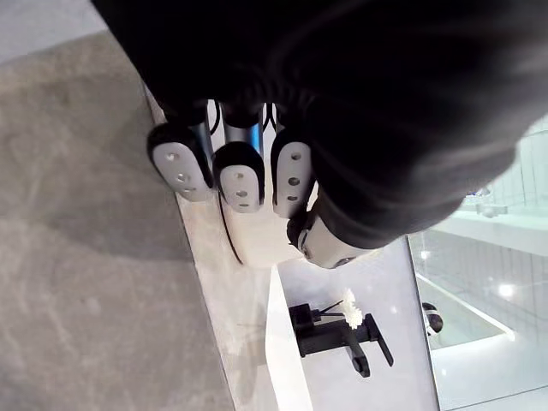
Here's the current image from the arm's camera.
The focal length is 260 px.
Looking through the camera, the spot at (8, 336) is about 9.1cm away.
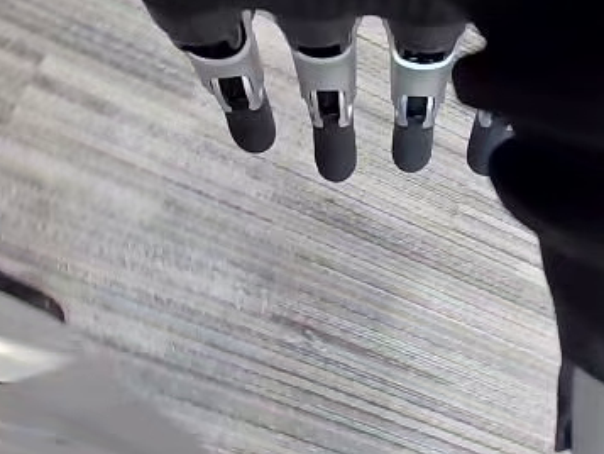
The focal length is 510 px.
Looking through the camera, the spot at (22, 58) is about 55.0cm away.
